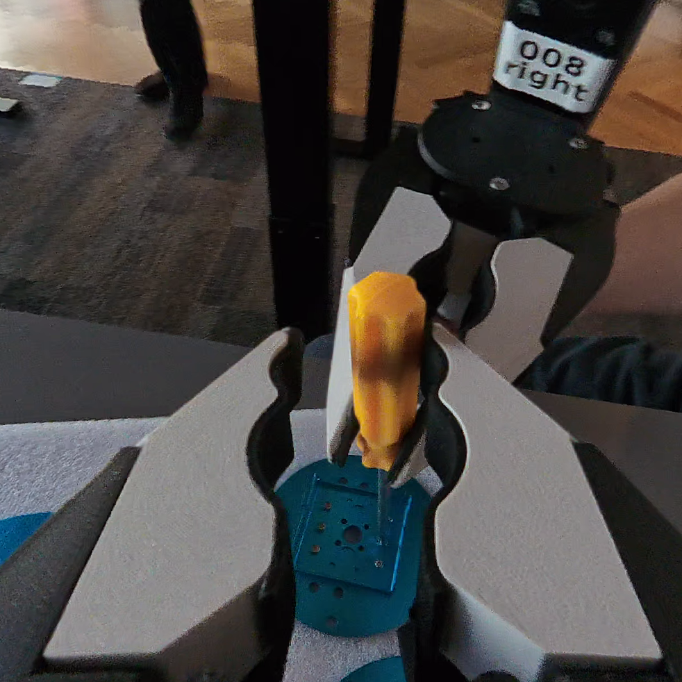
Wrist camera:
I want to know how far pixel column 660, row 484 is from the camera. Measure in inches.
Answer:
10 inches.
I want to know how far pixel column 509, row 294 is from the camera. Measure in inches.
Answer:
7 inches.
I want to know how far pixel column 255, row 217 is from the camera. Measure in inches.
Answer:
62 inches.
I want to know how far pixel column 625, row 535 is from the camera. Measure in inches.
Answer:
3 inches.
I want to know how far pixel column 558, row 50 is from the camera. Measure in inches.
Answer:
8 inches.
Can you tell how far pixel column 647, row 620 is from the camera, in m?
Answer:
0.06 meters.
